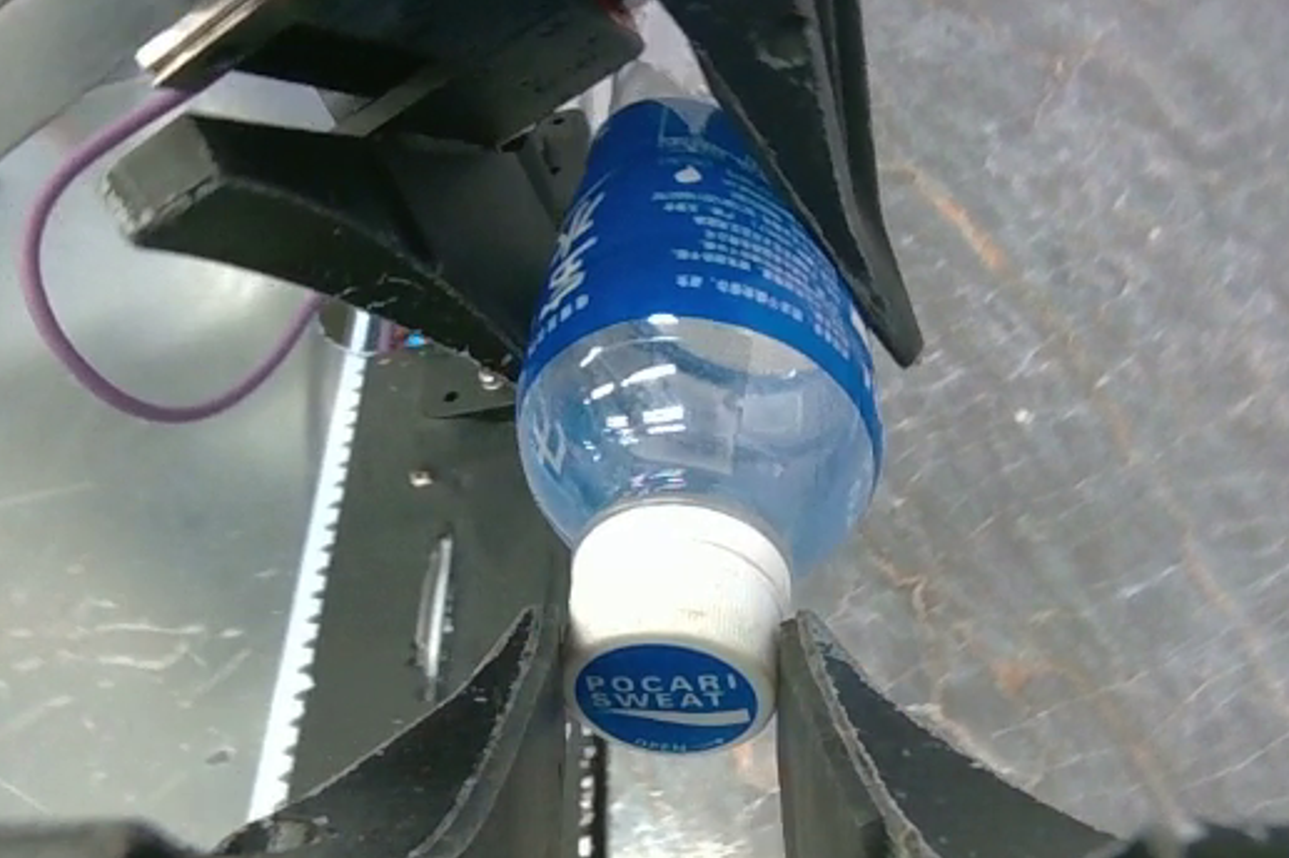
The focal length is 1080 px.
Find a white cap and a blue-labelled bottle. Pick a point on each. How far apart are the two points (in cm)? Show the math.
White cap: at (681, 572), depth ≈ 13.8 cm
Blue-labelled bottle: at (696, 390), depth ≈ 15.4 cm
Gap in the image plane ≈ 2.5 cm
Depth gap = 15.4 − 13.8 = 1.6 cm
Straight-line distance = √(gap in the image plane² + depth gap²) = √(2.5² + 1.6²) = 3.0 cm
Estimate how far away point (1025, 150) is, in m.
0.481
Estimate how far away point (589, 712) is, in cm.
14.6
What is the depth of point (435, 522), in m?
0.437
